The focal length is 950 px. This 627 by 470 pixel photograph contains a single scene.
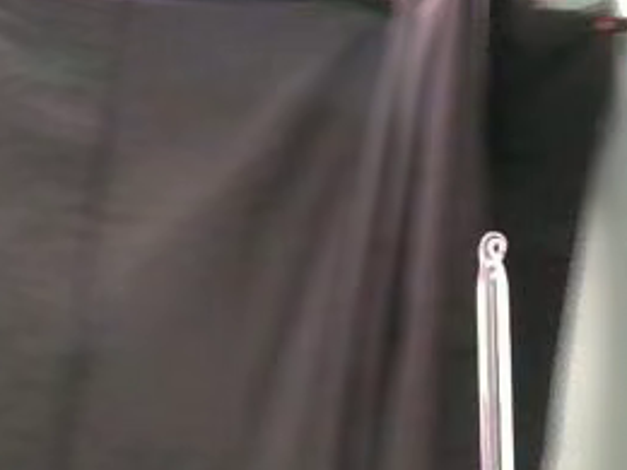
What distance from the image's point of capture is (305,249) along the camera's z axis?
131.1 centimetres

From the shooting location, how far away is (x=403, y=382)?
3.282ft

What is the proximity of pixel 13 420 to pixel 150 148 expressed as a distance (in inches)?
15.67

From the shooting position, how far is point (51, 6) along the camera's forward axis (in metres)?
1.406

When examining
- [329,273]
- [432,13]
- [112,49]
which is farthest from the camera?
[112,49]

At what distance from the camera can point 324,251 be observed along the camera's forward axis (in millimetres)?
1307

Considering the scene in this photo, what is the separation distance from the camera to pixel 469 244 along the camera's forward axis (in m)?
1.041

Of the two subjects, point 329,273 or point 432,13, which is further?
point 329,273

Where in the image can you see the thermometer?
(495,442)

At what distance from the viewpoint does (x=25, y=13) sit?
4.603ft

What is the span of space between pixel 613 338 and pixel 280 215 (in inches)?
19.34

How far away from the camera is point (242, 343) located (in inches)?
49.94

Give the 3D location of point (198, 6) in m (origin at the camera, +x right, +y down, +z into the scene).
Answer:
(-0.161, -0.331, 1.417)

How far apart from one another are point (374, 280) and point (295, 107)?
35.6 centimetres

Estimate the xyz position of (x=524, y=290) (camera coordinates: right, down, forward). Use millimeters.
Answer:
(295, 77, 1302)

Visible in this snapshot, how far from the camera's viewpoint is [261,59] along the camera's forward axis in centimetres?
139.5

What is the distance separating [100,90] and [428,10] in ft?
1.546

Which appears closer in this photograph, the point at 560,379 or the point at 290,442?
the point at 290,442
